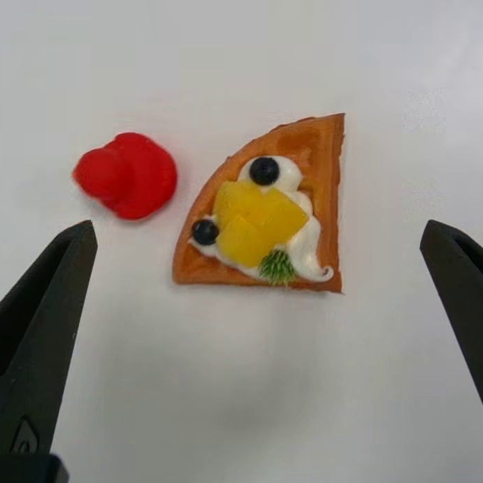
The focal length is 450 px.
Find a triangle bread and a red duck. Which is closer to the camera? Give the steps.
Triangle bread: pixel (269, 209), depth ~ 18.8 cm
Red duck: pixel (127, 175), depth ~ 22.6 cm
Comparison: 18.8 < 22.6
Answer: triangle bread
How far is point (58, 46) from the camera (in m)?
0.259
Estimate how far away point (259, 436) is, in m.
0.256
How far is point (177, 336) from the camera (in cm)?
26.1
